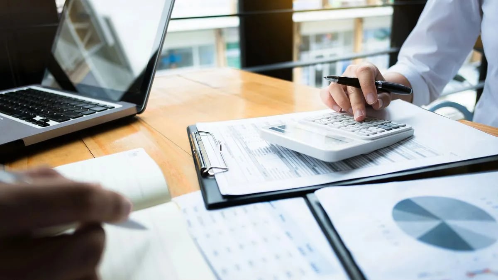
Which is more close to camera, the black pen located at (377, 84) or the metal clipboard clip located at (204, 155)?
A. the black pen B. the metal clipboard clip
B. the metal clipboard clip
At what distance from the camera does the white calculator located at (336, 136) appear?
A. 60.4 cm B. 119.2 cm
A. 60.4 cm
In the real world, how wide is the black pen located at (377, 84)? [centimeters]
1.2 cm
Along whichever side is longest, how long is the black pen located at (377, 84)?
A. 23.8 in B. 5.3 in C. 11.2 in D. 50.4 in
B. 5.3 in
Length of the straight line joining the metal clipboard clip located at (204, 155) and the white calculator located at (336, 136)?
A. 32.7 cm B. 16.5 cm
B. 16.5 cm
